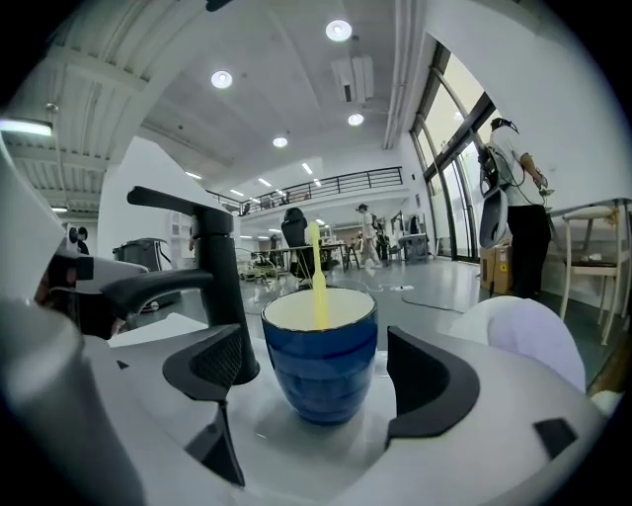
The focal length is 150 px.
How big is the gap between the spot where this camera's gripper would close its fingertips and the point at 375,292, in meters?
1.863

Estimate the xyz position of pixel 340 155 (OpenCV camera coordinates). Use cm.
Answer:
(102.9, -414.0, 556.5)

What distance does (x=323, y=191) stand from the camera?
599.2cm

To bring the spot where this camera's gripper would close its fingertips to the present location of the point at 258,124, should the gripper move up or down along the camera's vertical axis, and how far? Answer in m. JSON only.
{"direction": "up", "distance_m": 4.748}

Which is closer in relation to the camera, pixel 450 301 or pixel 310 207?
pixel 450 301

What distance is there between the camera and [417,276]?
218.0 cm

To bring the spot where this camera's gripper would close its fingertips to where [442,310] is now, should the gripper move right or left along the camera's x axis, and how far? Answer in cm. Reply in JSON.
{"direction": "right", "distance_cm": 106.5}

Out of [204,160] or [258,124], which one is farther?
[204,160]

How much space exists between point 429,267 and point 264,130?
6.835 metres

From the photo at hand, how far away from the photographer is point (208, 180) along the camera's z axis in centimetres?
673.4

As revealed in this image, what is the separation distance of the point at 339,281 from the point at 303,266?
116.8cm

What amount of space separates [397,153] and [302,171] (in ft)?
13.277

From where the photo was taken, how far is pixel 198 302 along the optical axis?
1939 millimetres

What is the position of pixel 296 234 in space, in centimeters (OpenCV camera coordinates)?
(-21.5, -22.3, 168.0)

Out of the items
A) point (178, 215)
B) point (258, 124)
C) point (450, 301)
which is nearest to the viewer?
point (450, 301)

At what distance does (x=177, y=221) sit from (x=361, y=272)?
4.396 meters

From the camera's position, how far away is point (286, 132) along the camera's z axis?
4.817 meters

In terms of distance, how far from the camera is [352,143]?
17.167ft

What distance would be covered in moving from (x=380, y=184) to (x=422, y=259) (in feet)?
10.679

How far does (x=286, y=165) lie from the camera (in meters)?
5.962

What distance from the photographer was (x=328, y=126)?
4.646 metres

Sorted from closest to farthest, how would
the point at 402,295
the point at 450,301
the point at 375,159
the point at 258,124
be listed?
the point at 450,301 → the point at 402,295 → the point at 258,124 → the point at 375,159

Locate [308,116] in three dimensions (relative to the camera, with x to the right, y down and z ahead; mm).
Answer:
(-245, -4826, 4116)

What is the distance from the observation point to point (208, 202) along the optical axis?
3.684m

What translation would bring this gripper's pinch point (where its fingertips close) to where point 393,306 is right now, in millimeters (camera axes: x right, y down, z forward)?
(730, 435, 1151)

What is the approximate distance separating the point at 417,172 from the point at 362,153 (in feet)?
8.125

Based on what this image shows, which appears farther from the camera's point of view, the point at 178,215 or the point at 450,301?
the point at 178,215
